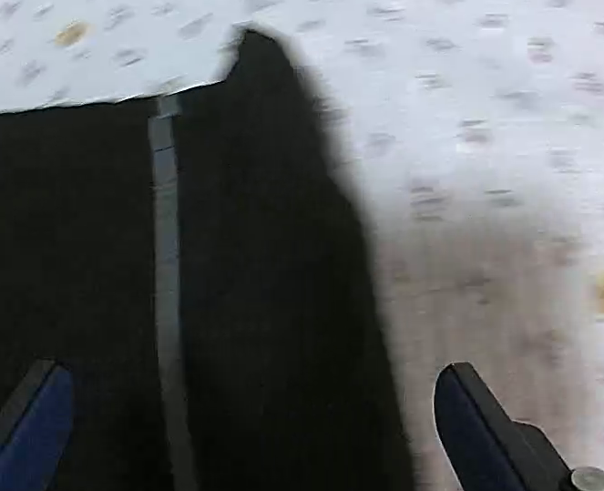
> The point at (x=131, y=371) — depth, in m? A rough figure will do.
0.18 metres.
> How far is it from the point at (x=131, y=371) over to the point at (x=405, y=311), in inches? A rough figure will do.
4 inches.
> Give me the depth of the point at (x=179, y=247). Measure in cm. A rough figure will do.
21 centimetres.
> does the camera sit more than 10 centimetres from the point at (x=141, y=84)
Yes.
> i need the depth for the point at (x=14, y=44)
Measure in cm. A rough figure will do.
29 centimetres.
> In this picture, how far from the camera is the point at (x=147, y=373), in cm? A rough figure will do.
18 centimetres.
